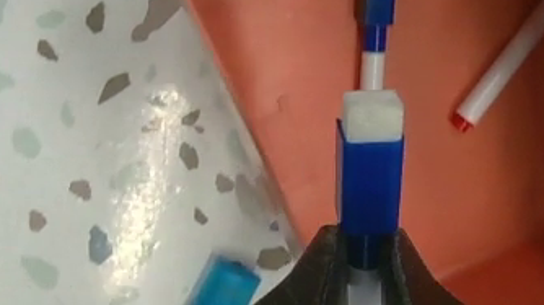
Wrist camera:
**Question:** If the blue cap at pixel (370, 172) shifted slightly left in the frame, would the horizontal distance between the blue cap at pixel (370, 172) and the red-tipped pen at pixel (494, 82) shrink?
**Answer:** no

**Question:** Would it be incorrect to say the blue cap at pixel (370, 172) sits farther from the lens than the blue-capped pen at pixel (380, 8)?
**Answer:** yes

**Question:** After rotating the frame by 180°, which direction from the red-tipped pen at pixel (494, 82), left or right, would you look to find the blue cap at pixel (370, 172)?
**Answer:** right

